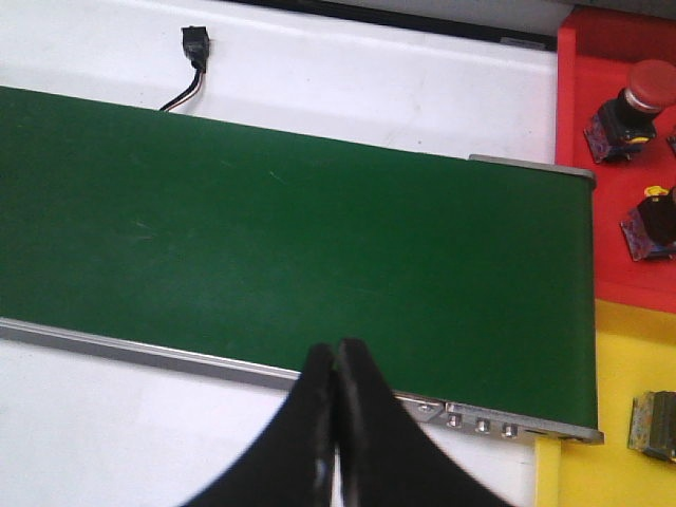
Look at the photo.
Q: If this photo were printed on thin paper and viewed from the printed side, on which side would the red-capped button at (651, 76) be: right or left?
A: right
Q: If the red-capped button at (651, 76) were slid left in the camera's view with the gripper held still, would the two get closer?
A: yes
